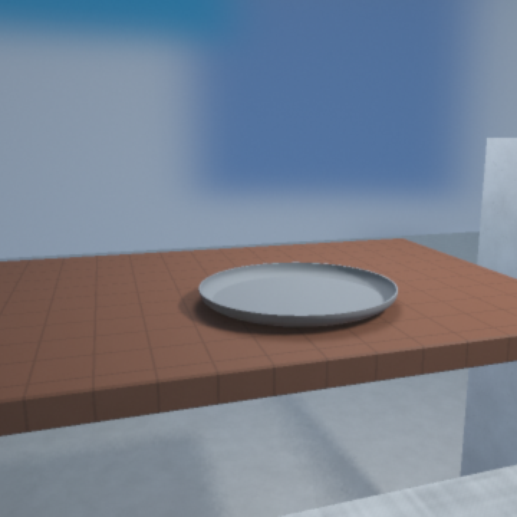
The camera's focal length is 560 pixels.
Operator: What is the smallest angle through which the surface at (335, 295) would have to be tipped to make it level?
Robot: Approximately 0°.
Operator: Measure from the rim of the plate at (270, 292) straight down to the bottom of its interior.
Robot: Approximately 16 mm.
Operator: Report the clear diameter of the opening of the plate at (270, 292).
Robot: Approximately 228 mm.
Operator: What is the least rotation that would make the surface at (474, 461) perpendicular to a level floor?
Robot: Approximately 0°.
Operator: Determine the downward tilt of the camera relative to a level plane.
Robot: Approximately 13°.
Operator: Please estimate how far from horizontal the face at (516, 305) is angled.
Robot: Approximately 0°.
